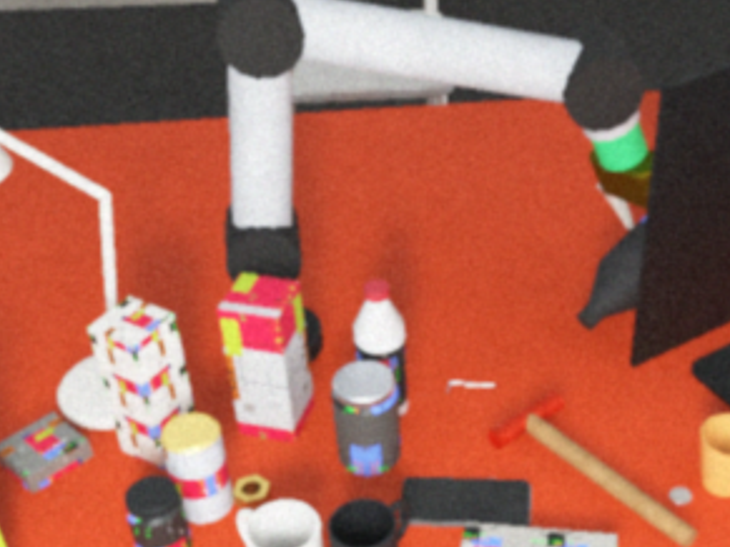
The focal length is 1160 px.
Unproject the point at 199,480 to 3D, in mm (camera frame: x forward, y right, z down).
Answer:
(1314, -186, 234)

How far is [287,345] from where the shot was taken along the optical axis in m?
1.38

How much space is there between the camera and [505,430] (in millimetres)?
1416

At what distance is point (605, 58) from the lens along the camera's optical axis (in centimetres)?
133.3

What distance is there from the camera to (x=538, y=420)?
1.43 meters

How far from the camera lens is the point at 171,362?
138.8 cm

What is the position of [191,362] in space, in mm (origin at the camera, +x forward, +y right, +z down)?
(1601, -235, 123)

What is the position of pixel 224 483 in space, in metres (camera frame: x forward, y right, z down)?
(1.342, -0.162, 0.243)

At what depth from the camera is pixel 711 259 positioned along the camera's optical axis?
50.26 inches

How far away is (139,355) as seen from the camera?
1335mm

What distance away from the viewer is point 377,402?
1.34 m

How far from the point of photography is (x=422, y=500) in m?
1.35
